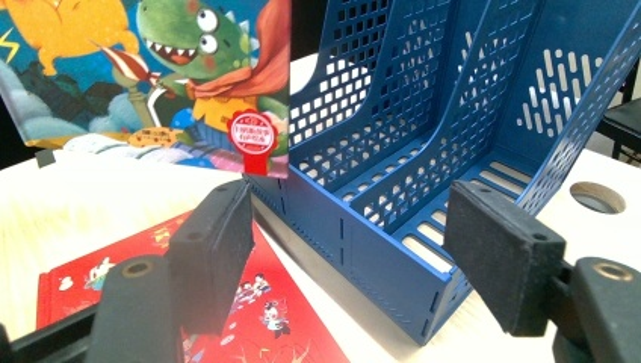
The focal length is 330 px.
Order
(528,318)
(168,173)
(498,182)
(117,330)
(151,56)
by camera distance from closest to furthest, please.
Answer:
(117,330)
(528,318)
(151,56)
(498,182)
(168,173)

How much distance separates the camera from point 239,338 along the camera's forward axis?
0.231 metres

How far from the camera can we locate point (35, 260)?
33.0 centimetres

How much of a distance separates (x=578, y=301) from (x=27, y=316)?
0.389 metres

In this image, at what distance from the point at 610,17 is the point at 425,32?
14.9 cm

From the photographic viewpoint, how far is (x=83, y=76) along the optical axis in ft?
0.770

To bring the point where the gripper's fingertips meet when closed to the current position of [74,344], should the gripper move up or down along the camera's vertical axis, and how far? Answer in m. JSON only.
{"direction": "down", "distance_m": 0.023}

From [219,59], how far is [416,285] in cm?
19.5

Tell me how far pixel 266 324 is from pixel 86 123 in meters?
0.207

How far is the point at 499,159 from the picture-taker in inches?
15.48

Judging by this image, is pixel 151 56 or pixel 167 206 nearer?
pixel 151 56

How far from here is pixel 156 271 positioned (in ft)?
0.208

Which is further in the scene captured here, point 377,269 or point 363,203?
point 363,203

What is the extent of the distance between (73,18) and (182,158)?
11.3cm

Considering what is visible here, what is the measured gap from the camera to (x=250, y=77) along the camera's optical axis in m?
0.220

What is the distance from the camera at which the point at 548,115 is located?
336 millimetres

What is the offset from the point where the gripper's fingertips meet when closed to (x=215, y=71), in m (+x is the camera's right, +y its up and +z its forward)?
(-0.079, 0.080, 0.109)

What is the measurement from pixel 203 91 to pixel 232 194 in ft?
0.534

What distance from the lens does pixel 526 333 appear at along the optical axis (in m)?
0.073

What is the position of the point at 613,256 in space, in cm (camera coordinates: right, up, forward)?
(26.5, -6.8, 29.5)

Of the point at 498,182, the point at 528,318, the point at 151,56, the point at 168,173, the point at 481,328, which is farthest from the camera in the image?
the point at 168,173

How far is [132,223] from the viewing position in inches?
14.20

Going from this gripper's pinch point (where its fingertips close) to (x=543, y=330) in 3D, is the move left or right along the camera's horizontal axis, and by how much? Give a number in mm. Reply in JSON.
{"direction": "right", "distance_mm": 41}

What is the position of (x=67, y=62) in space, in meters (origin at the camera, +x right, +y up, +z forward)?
(-0.179, 0.084, 0.231)

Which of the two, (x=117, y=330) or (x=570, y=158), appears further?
(x=570, y=158)

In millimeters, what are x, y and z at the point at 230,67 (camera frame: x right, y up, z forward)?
(-60, 76, 219)

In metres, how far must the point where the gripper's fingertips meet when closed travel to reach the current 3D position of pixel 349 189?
0.265
